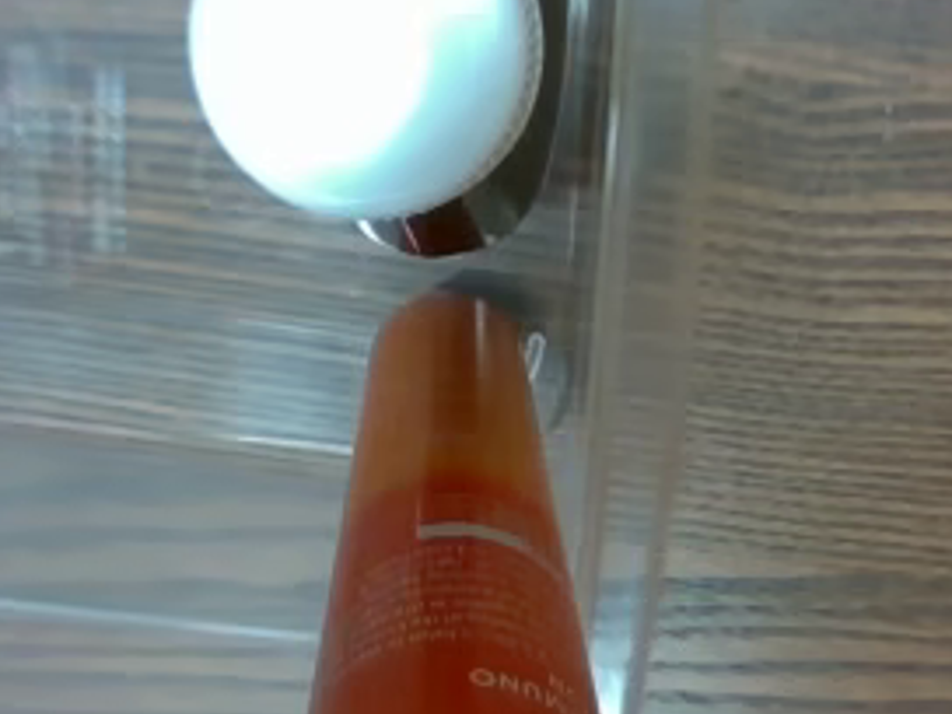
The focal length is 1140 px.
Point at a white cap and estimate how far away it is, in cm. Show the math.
Location: (365, 8)
Endpoints: (190, 40), (540, 40)
Size in the image = 540 - 190 = 350 px
Physical size ≈ 3.1 cm
Distance from the camera = focal length × physical size / size in the image = 1140 × 3.1 / 350 = 10.1 cm
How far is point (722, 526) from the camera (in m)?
0.23
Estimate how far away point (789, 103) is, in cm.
20.2
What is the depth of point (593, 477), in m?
0.23
